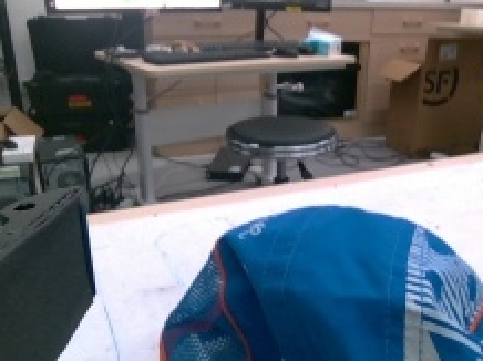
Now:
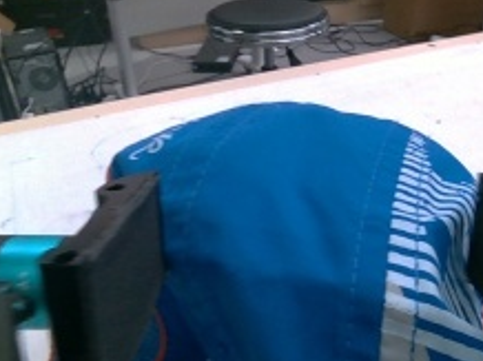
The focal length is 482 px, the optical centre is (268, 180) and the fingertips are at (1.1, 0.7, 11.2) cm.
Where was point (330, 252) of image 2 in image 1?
[374, 284]
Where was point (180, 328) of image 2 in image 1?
[265, 350]
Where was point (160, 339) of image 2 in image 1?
out of view
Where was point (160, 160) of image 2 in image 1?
[262, 239]
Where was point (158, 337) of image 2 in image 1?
out of view
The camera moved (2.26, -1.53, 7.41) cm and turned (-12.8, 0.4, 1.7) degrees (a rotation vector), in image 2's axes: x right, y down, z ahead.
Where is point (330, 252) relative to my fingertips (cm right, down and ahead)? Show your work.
Match in image 1: (374, 284)
Lens distortion: small
Without the rotation = (374, 284) rotated by (12.8, -0.4, -1.7) degrees = (370, 172)
Disparity in y = 172 - 252 = -80 px
Pixels from centre = 172 - 180 = -8 px
Depth = (focal length * move down - pixels from centre * move ahead) / disparity = (482 * (-1.53) - (-8) * 7.41) / (-80) = (-737.46 - (-59.28)) / (-80) = -678.18 / (-80) = 8.5 cm
Right of the camera = (x - centre x) * depth / focal length = (330 - 268) * 8.5 / 482 = 1.1 cm
Down from the camera = (y - centre y) * depth / focal length = (252 - 180) * 8.5 / 482 = 1.3 cm
From the fingertips = (right, down, depth) - fingertips = (1.1, 1.3, 8.5) - (1.1, 0.7, 11.2) = (0.0, 0.6, -2.7) cm
Between the fingers? maybe
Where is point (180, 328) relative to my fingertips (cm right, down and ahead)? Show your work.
Match in image 1: (265, 350)
Lens distortion: small
Without the rotation = (265, 350) rotated by (12.8, -0.4, -1.7) degrees = (265, 236)
Disparity in y = 236 - 328 = -92 px
Pixels from centre = 236 - 180 = 56 px
Depth = (focal length * move down - pixels from centre * move ahead) / disparity = (482 * (-1.53) - 56 * 7.41) / (-92) = (-737.46 - 414.96) / (-92) = -1152.42 / (-92) = 12.5 cm
Right of the camera = (x - centre x) * depth / focal length = (180 - 268) * 12.5 / 482 = -2.3 cm
Down from the camera = (y - centre y) * depth / focal length = (328 - 180) * 12.5 / 482 = 3.8 cm
From the fingertips = (right, down, depth) - fingertips = (-2.3, 3.8, 12.5) - (1.1, 0.7, 11.2) = (-3.4, 3.1, 1.3) cm
Between the fingers? no
